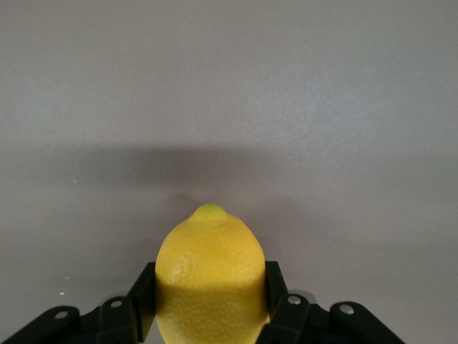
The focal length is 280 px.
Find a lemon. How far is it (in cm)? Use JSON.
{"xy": [210, 264], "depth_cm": 12.4}
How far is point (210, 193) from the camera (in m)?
0.22
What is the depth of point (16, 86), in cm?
21.6
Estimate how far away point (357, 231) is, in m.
0.22
